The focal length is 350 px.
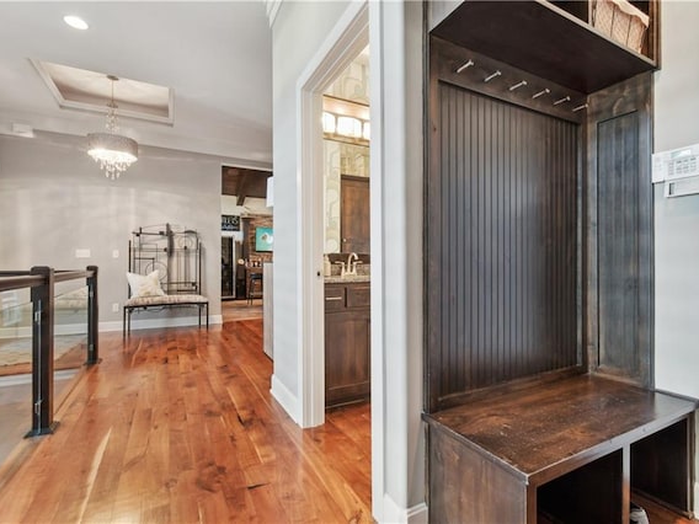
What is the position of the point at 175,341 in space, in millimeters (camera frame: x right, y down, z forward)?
(-2223, 1016, 4560)

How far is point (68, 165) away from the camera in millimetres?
5015

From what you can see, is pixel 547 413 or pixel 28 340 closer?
pixel 547 413

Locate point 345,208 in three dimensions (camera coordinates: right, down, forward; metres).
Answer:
(-0.04, -0.47, 3.15)

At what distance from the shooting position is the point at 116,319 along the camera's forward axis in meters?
5.26

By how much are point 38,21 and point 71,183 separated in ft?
8.93

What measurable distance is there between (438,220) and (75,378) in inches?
134

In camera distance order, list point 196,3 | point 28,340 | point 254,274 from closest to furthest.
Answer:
point 28,340, point 196,3, point 254,274

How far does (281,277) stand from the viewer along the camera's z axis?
2625mm

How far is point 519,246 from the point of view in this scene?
161 cm

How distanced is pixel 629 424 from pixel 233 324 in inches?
215

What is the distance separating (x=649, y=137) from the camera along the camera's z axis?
1.55m

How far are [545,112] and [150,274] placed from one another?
17.2ft

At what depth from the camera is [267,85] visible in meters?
3.90

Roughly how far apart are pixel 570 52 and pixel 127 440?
2929mm

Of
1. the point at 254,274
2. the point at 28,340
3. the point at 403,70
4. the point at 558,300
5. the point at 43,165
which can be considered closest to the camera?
the point at 403,70

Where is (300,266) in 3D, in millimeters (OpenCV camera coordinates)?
(-305, 28, 2235)

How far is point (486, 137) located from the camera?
1511 mm

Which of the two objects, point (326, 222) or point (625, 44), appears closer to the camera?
point (625, 44)

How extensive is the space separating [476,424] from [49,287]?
2605mm

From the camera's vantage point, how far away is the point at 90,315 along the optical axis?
364 centimetres

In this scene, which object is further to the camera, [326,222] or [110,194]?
[110,194]

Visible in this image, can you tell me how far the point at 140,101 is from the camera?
15.0ft
